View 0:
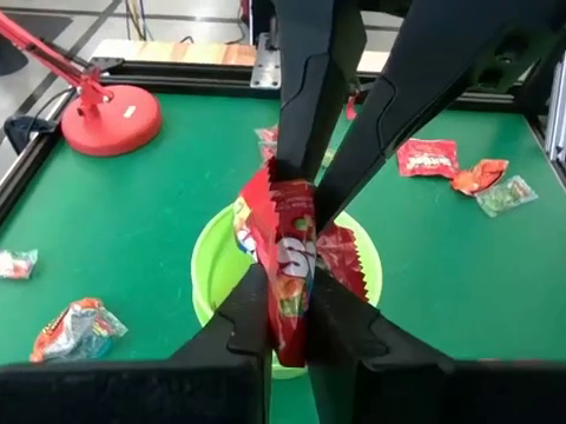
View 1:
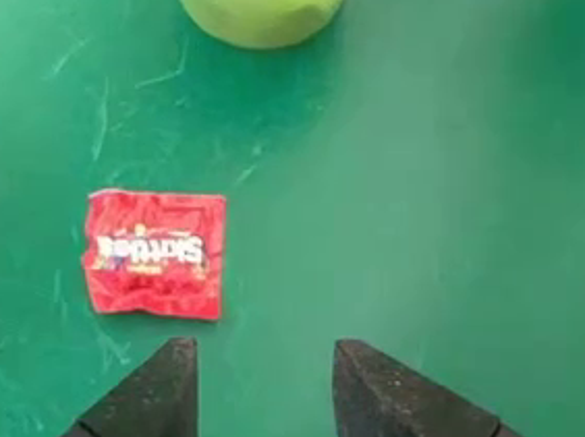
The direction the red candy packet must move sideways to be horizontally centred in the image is right.
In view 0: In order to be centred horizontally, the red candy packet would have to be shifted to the left.
